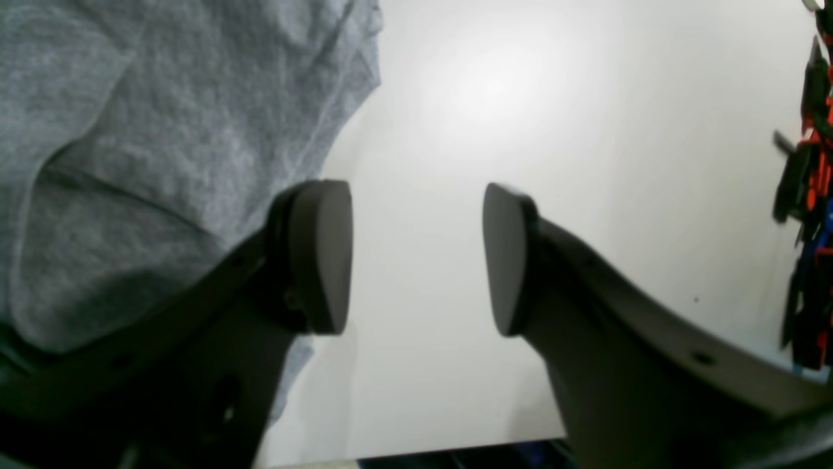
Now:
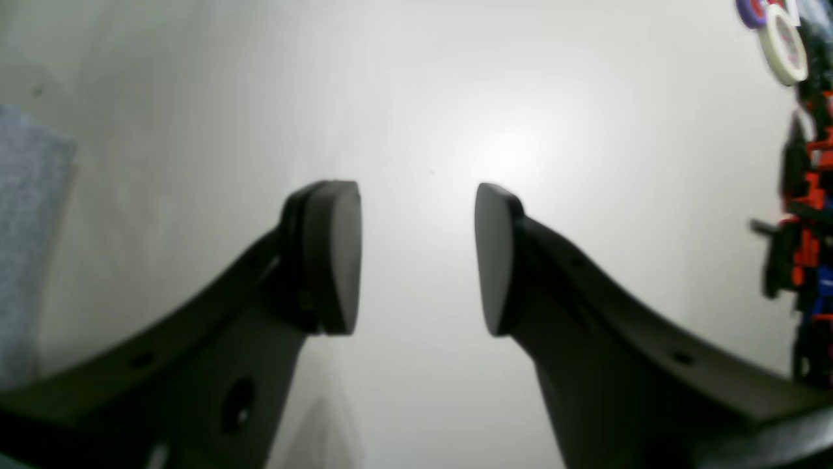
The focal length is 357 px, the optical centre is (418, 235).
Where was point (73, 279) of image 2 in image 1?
out of view
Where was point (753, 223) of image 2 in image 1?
[776, 135]
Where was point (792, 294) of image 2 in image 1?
[799, 224]
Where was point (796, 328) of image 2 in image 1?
[797, 260]
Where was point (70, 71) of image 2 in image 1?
out of view
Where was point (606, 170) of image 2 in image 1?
[639, 32]
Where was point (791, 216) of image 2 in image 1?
[811, 137]
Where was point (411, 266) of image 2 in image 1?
[386, 91]
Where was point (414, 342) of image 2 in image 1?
[383, 192]
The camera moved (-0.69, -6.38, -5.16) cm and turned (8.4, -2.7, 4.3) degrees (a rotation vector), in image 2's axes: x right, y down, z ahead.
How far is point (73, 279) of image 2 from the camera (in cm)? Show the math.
Same point in image 1: out of view, so can't triangulate
Estimated depth: about 16.4 cm
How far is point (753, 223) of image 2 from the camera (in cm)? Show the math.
Same point in image 1: (776, 135)
Lens distortion: small
Without the rotation = (776, 135) rotated by (-8.4, 2.7, -4.3) degrees = (791, 159)
Shift in y = 159 - 223 = -64 px
Pixels from centre = 159 - 235 = -76 px
Depth = (focal length * move down - pixels from centre * move ahead) / shift = (357 * (-6.38) - (-76) * (-5.16)) / (-64) = (-2277.66 - 392.16) / (-64) = -2669.82 / (-64) = 41.7 cm
